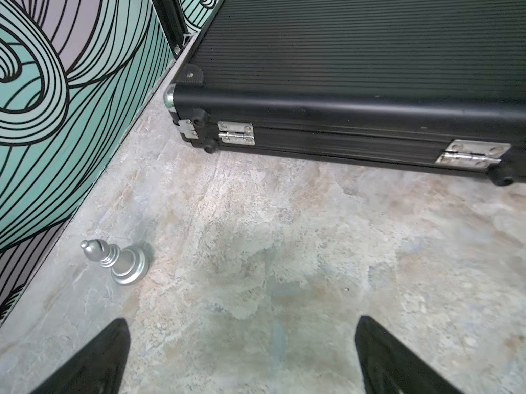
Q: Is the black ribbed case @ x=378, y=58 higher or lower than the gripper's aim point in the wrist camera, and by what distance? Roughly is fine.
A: up by 10 centimeters
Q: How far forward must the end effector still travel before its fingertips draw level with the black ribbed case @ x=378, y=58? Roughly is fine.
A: 14 centimeters
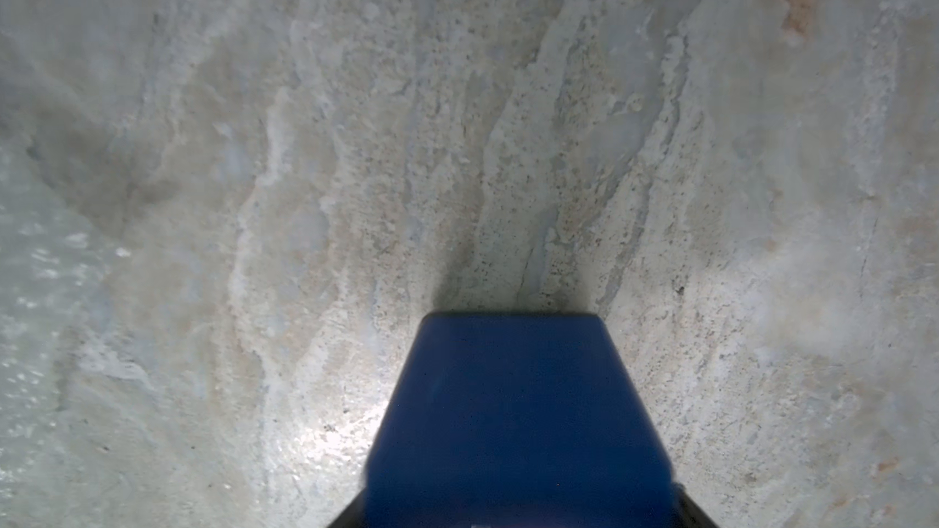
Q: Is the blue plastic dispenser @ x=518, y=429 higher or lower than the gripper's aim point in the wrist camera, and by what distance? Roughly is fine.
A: up by 3 centimeters
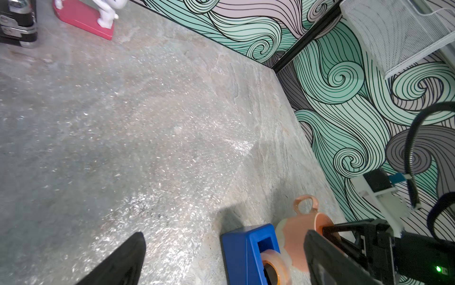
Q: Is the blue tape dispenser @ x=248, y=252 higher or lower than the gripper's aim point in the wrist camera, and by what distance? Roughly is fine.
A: down by 13 centimeters
